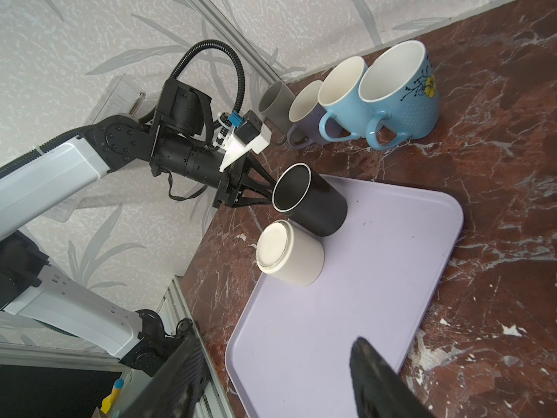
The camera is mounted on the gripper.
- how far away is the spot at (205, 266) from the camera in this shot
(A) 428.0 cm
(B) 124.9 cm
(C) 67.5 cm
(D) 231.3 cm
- C
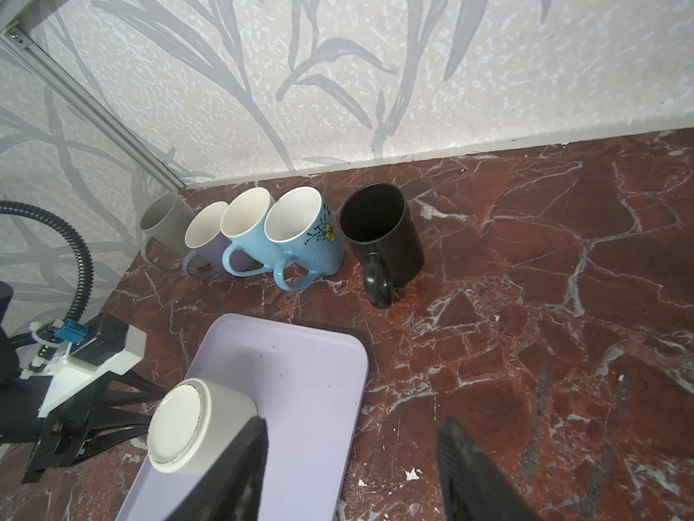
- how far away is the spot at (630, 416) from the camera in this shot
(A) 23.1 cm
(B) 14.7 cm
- A
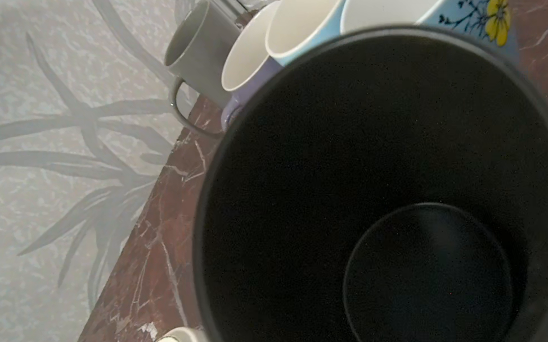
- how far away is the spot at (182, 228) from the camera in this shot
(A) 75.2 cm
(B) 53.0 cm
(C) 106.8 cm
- B
